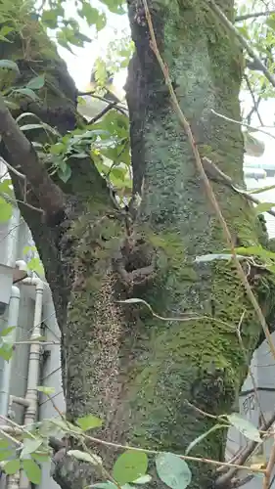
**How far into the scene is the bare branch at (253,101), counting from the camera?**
Around 254 centimetres

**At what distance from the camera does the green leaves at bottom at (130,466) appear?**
Around 139 centimetres

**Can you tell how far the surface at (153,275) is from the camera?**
Around 202 centimetres

